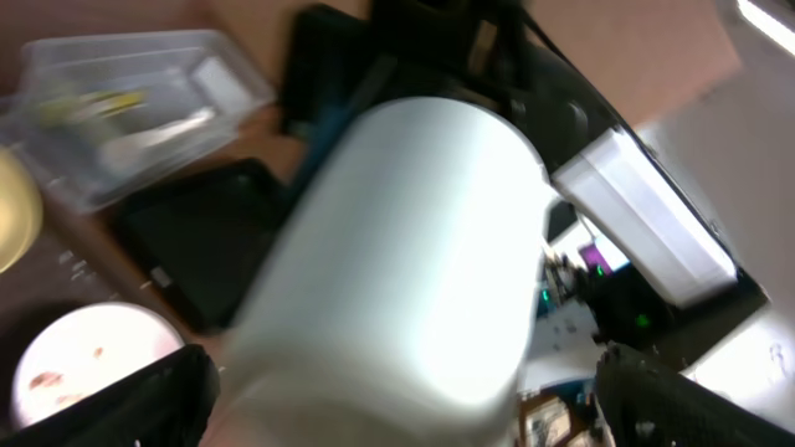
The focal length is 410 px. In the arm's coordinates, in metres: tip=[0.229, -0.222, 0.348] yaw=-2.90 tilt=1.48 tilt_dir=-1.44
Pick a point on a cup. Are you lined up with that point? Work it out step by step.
Cup: at (410, 250)
Going straight down, the gripper lands: below the image
Gap right in the image: about -0.020 m
Gap up in the image: about 0.007 m
Image right, in the arm's axes = (cos(yaw), sin(yaw)) = (cos(-2.90), sin(-2.90)) = (-0.971, -0.239)
Image up, in the arm's axes = (-sin(yaw), cos(yaw)) = (0.239, -0.971)
Move = gap right * image right + gap up * image up = -0.020 * (-0.971, -0.239) + 0.007 * (0.239, -0.971) = (0.021, -0.002) m
Goal = tip + move = (0.229, -0.222) + (0.021, -0.002) = (0.250, -0.224) m
Length of the move = sqrt(0.021^2 + (-0.002)^2) = 0.021 m
Lined up (within 0.02 m)? 0.021 >= 0.02, so no
